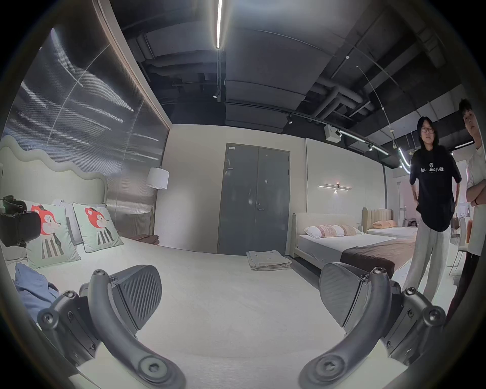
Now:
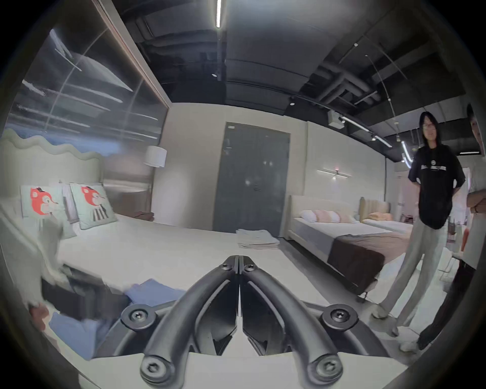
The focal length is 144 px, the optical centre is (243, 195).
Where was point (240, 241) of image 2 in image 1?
[252, 263]
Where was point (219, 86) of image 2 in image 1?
[219, 108]
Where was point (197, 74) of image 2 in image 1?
[196, 95]
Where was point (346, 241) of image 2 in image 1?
[354, 253]
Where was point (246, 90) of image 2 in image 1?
[245, 110]
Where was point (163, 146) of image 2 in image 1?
[165, 168]
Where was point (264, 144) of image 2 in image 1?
[265, 163]
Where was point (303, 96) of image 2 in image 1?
[300, 113]
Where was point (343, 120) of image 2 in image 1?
[340, 134]
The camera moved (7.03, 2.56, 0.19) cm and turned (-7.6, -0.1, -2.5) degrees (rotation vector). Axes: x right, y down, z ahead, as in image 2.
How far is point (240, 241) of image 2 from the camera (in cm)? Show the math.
Match in image 1: (252, 263)
Lens distortion: too large to triangulate
Depth by eye ≈ 101.7 cm
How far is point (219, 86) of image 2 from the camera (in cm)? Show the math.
Match in image 1: (219, 108)
Lens distortion: too large to triangulate
Depth by eye ≈ 276.9 cm
